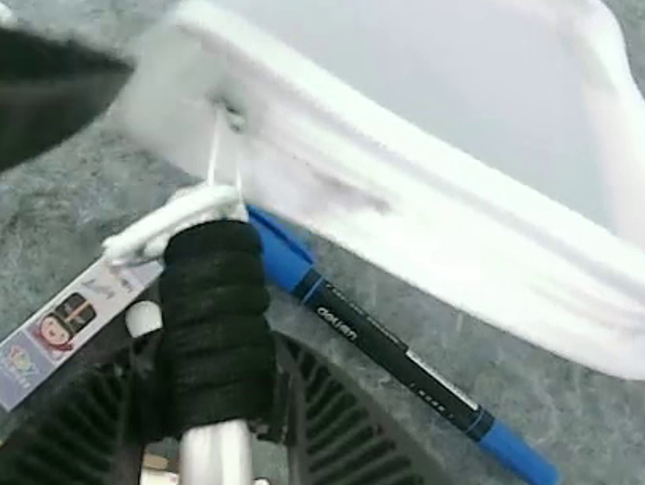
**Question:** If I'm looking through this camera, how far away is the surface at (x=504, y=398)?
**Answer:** 246 millimetres

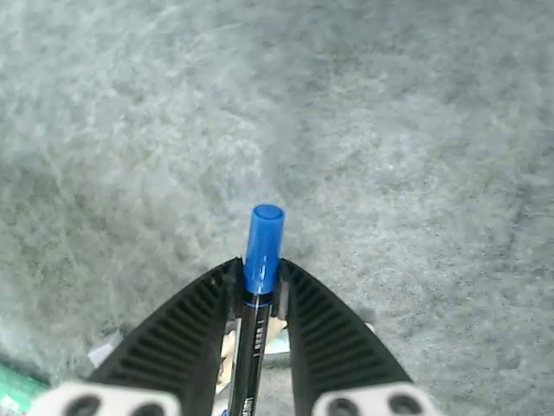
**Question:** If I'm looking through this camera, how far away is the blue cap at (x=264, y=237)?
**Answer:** 119 millimetres

